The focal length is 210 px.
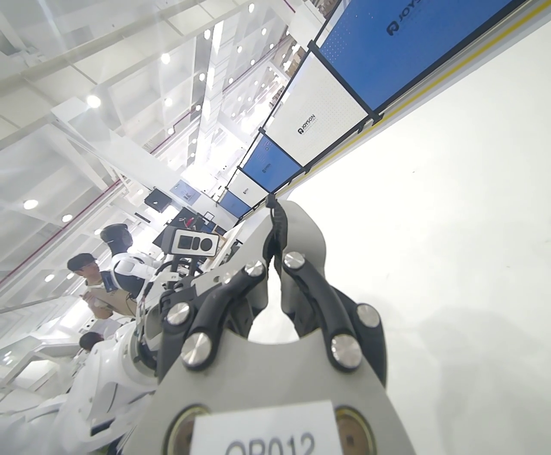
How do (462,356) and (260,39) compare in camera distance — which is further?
(260,39)

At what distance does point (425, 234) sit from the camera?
0.221 metres

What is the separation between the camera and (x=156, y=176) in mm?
5391

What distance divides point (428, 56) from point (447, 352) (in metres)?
2.448

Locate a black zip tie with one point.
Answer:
(271, 200)

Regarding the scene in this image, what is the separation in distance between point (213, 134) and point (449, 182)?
731.1 centimetres

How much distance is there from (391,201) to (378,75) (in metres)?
2.309

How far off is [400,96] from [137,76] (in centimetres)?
635.6

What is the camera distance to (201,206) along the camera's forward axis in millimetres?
5718

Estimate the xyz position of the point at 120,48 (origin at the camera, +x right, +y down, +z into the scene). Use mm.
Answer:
(-3701, -3913, 4454)

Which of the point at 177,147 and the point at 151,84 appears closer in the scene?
the point at 151,84

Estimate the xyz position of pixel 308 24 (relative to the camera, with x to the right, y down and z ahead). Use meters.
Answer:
(0.946, -6.235, 6.299)

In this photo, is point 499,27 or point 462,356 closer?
point 462,356

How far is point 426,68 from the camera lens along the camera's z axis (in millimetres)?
1757

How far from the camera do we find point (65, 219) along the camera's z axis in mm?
5186

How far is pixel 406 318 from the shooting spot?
18.2cm

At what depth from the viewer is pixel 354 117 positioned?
2.372 metres

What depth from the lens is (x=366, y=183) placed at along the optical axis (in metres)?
0.388
